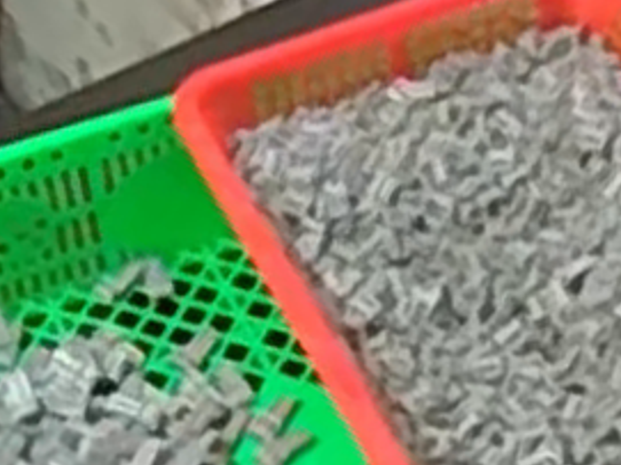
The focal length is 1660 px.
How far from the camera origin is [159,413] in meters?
0.722

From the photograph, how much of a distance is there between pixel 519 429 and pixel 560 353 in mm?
42

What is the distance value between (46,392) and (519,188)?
0.229 metres

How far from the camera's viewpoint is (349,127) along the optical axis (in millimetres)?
764

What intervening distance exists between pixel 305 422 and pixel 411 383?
6.5 cm

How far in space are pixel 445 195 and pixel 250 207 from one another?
0.092 m

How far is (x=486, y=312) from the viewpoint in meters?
0.716

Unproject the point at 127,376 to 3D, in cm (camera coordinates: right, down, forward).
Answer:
(-8.3, 6.5, 74.7)

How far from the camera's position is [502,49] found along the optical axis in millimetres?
802

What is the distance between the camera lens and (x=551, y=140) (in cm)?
75.1

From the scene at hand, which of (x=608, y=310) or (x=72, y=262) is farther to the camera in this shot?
(x=72, y=262)

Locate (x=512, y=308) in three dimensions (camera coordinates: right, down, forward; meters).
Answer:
(0.087, 0.033, 0.716)

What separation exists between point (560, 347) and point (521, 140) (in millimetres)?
102

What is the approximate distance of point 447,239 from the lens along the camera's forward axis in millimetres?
735

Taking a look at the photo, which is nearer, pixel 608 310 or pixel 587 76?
pixel 608 310

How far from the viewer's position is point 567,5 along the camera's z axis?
804mm

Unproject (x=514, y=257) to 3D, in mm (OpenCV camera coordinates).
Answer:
(89, 11, 727)

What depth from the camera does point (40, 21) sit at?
1663 millimetres

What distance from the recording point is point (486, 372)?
27.67 inches

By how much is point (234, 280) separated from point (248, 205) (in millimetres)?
93
